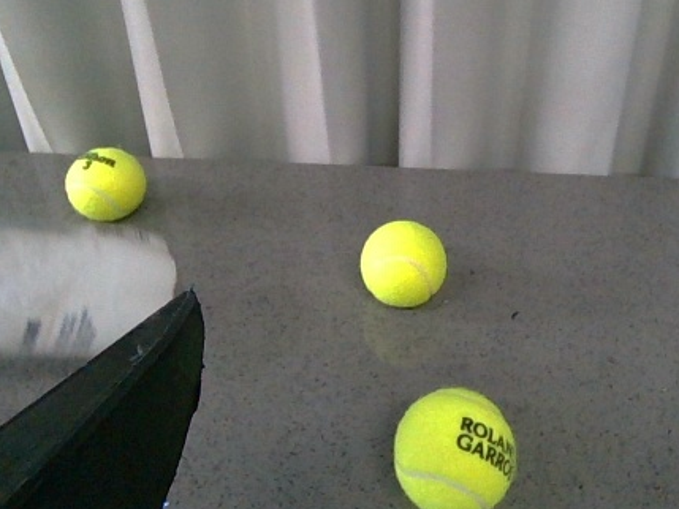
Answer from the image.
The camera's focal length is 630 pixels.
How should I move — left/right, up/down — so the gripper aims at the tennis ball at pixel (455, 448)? right: 1.8 cm / down: 22.0 cm
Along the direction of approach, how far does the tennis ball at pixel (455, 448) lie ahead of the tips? about 13.7 cm
